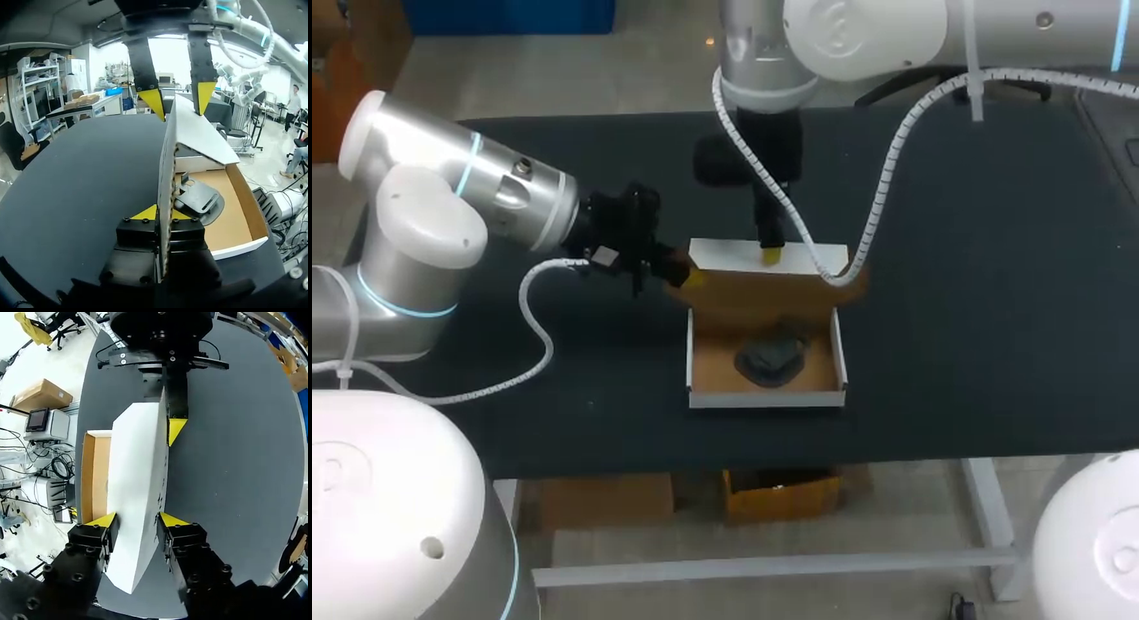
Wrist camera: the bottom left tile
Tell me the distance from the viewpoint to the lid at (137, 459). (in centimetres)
10.3 centimetres
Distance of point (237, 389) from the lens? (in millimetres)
246 millimetres
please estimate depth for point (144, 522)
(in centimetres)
10.7 centimetres
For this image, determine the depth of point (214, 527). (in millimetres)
258 millimetres
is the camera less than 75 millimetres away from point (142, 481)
nope
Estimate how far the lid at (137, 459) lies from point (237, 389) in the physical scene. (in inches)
12.6 inches
